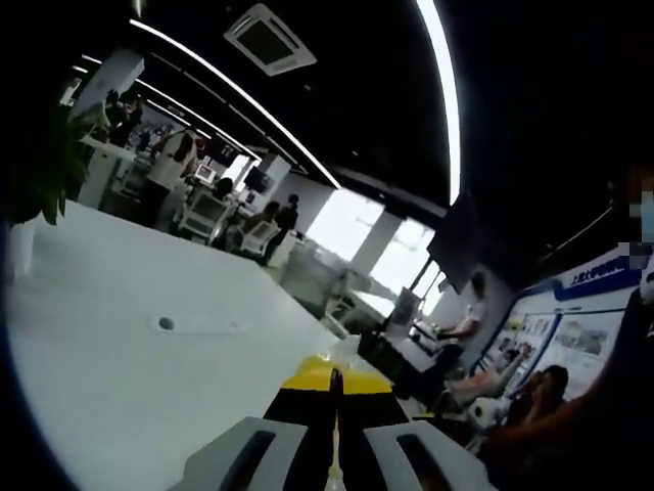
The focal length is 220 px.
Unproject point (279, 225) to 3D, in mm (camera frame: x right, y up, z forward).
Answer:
(-929, 672, 3310)

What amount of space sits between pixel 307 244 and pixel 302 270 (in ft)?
10.236

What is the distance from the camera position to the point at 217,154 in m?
2.430

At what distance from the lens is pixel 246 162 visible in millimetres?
5616

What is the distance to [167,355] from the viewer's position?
0.292m

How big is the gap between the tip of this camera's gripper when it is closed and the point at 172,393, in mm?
331

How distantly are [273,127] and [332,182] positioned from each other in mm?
2194

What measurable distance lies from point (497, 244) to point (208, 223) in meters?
4.734

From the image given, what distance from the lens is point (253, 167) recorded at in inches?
117.45

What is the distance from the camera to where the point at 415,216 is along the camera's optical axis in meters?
4.835

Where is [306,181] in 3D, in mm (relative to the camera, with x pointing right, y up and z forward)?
(-965, 2607, 6132)

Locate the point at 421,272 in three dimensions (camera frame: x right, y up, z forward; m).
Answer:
(0.430, -0.024, 1.055)

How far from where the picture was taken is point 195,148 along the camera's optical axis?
172.9cm

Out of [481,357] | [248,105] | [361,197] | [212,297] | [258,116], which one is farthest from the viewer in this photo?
[361,197]

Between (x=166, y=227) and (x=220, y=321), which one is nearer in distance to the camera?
(x=220, y=321)

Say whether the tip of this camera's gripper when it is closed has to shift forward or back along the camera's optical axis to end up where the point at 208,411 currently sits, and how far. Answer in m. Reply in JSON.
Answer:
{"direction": "forward", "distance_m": 0.131}

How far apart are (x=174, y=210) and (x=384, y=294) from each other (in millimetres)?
4309

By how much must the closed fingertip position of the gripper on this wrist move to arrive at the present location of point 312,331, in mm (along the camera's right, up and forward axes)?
(-100, -205, 711)

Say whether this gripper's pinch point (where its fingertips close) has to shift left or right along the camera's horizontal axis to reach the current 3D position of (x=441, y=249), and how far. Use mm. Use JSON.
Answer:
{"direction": "right", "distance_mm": 436}

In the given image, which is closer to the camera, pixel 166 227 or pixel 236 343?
pixel 236 343

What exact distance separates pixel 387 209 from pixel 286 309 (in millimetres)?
4806

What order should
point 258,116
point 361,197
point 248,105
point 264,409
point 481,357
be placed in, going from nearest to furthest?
point 264,409 → point 481,357 → point 248,105 → point 258,116 → point 361,197

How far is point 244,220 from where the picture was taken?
10.120 ft

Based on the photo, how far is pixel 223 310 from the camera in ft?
1.884

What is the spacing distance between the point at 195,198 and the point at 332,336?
84.92 inches

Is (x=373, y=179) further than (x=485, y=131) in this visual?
Yes

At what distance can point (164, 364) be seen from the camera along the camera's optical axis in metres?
0.269
